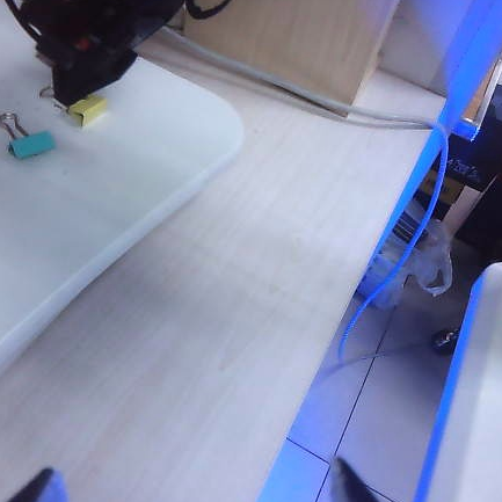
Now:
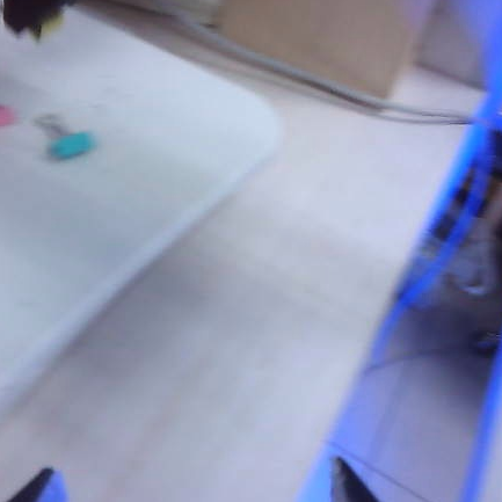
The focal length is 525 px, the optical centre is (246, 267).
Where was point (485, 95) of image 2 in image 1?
[445, 101]
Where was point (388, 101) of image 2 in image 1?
[353, 106]
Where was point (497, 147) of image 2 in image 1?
[458, 152]
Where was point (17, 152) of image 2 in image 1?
out of view
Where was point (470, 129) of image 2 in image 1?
[432, 134]
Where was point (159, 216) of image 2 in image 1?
[122, 216]
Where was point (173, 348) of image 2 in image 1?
[136, 349]
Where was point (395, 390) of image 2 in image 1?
[360, 388]
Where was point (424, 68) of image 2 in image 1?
[387, 74]
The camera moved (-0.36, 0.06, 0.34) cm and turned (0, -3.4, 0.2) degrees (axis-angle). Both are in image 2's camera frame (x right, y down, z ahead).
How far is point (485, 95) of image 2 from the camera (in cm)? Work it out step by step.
In image 1: (445, 101)
Lens distortion: small
Corrected for the turn = (445, 101) rotated by (0, 3.4, -0.2) degrees = (481, 96)
Parallax in x = 481 - 485 = -4 px, too small to triangulate
Depth by eye ~ 59.2 cm
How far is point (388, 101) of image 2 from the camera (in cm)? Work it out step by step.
In image 1: (353, 106)
Lens distortion: small
Corrected for the turn = (353, 106) rotated by (0, 3.4, -0.2) degrees = (385, 103)
Parallax in x = 385 - 388 = -3 px, too small to triangulate
Depth by eye ~ 53.8 cm
